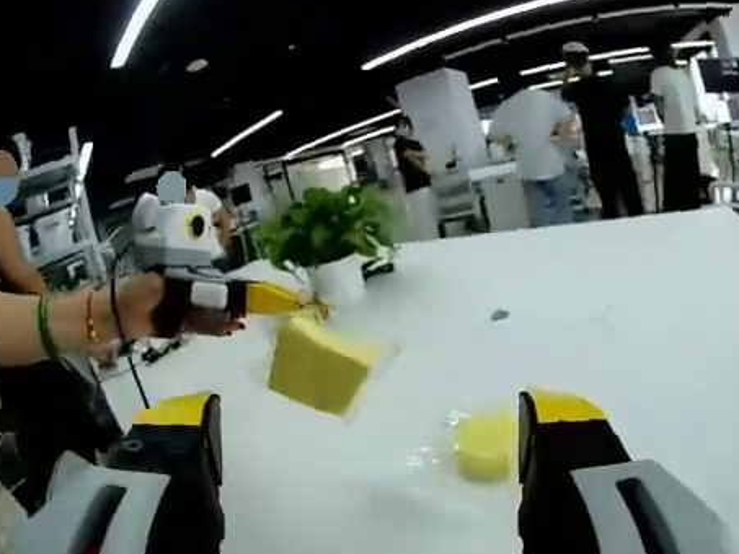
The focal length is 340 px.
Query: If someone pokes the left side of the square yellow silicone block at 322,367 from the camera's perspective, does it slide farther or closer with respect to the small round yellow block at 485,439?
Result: Closer.
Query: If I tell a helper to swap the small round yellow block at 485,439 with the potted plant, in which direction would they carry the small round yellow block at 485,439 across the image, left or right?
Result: Left.
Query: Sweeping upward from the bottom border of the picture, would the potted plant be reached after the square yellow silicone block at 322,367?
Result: Yes.
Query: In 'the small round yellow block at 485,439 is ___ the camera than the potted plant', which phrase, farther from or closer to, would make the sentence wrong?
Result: Farther from.
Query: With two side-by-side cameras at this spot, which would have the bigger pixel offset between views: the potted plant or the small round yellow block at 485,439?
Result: The small round yellow block.
